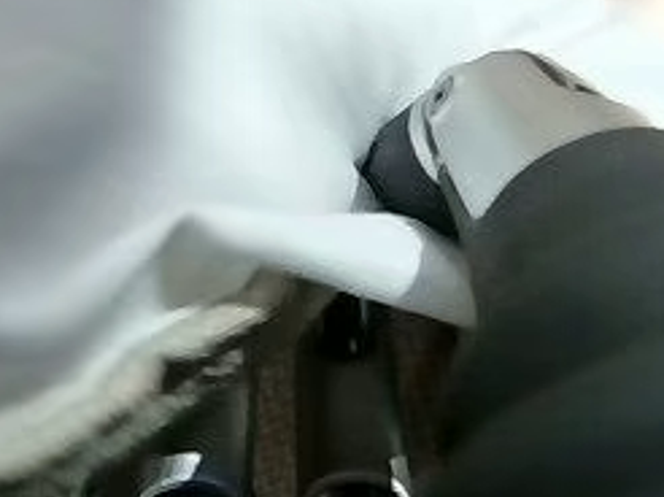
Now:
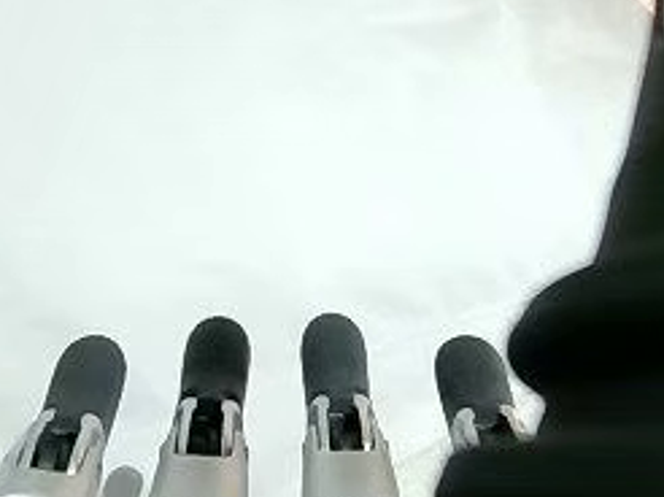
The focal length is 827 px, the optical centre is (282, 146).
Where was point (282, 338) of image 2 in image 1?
out of view
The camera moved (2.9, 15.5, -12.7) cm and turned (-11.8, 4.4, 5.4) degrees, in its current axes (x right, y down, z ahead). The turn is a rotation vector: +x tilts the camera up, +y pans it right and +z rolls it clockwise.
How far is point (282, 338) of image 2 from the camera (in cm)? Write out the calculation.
Match in image 1: out of view, so can't triangulate
Estimated depth ~ 30.4 cm
